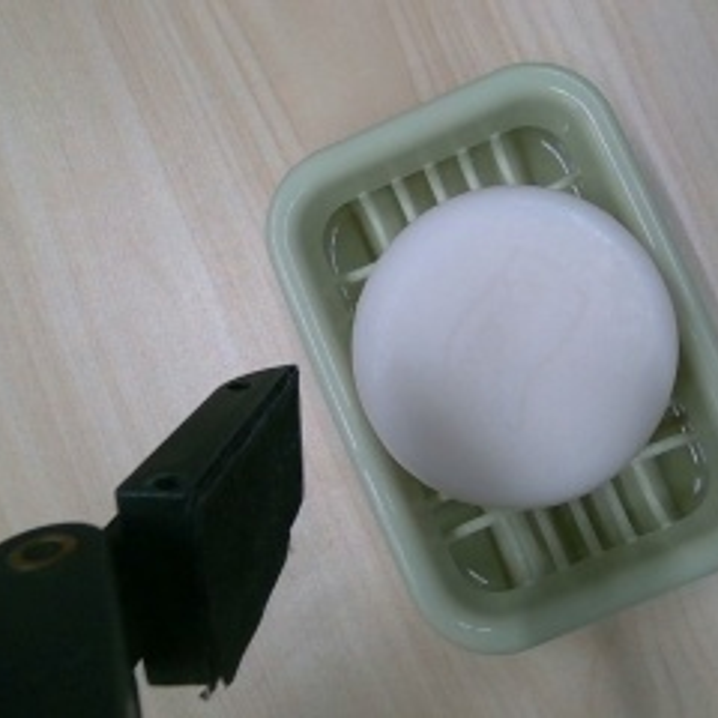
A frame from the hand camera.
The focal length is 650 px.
Prompt: I'd like the distance from the camera to the round white soap. Measure in centimetres.
Response: About 12.5 centimeters

Prompt: I'd like the distance from the camera to the pale green slotted dish. Measure in centimetres.
Response: About 16.0 centimeters

Prompt: 6 centimeters: is the pale green slotted dish wider than that?
Response: Yep

